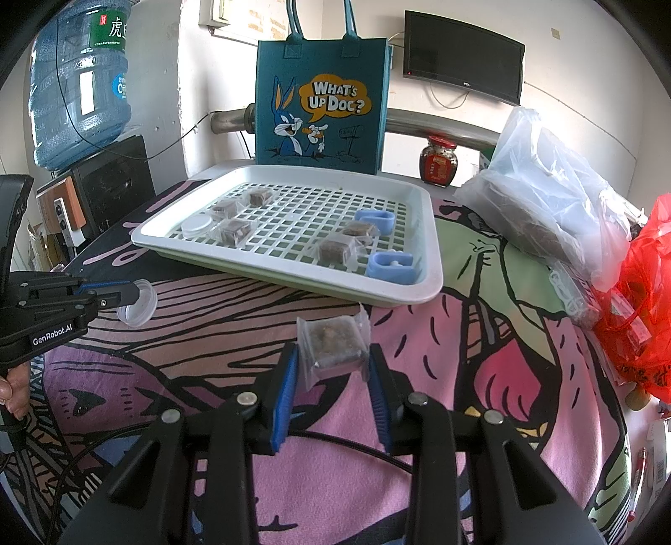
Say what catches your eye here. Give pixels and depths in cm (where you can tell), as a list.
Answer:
- clear plastic bag (541, 201)
- water bottle (80, 80)
- brown block (334, 344): 11.8 cm
- red jar (438, 166): 44.8 cm
- white grid tray (432, 273): 18.4 cm
- red bag (646, 310)

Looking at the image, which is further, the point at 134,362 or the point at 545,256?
the point at 545,256

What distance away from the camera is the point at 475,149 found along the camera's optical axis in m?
0.460

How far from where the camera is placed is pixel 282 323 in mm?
187

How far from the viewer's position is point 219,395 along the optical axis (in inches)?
5.45

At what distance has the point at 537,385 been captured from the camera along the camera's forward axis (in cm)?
13.9

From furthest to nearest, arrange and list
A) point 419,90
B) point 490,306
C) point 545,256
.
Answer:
point 419,90
point 545,256
point 490,306

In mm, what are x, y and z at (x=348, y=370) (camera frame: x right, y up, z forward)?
(8, -41, 117)

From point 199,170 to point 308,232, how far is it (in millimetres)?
456

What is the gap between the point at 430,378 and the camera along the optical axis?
6.04 inches

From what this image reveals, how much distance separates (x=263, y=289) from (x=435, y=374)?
0.495 ft

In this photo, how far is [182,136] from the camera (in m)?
0.434

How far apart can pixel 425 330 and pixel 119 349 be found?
0.246 m

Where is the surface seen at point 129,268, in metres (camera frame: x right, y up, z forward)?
(-0.232, 0.017, 0.228)

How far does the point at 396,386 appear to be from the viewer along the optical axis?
83mm

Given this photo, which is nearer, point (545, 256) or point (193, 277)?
point (193, 277)

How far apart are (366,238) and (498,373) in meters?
0.159

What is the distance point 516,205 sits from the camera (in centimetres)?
28.4
